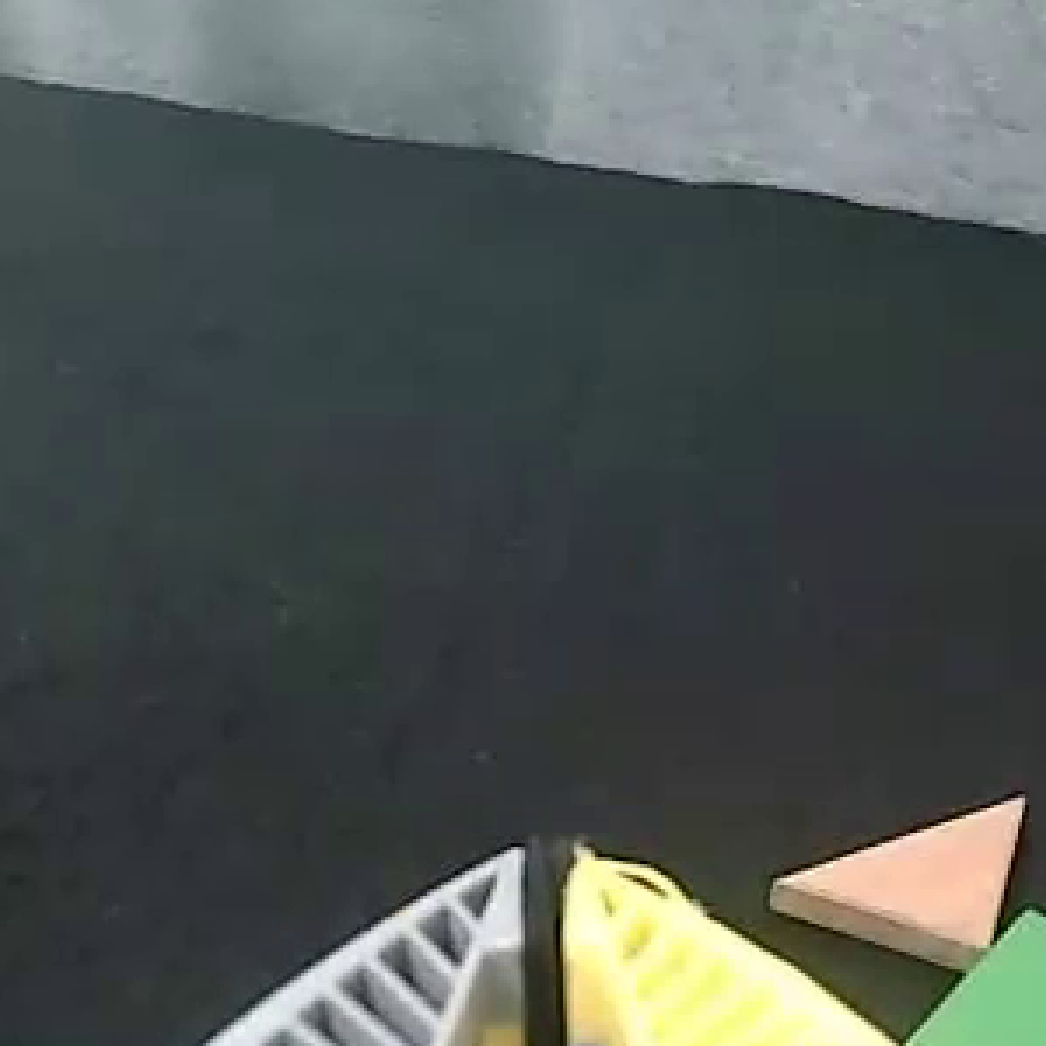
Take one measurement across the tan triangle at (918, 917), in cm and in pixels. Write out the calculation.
Actual size ≈ 2.0 cm
Opposite edges: (893, 841), (934, 964)
Size in pixels = √((934 - 893)² + (964 - 841)²) = 130 px
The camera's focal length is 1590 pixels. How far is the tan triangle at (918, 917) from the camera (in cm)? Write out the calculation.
Depth = focal length × actual size / size in pixels = 1590 × 2.0 / 130 = 24.5 cm
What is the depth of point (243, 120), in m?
0.43
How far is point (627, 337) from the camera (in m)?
0.36
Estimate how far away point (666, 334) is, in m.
0.36
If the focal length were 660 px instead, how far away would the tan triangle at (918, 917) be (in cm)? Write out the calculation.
Depth = focal length × actual size / size in pixels = 660 × 2.0 / 130 = 10.2 cm
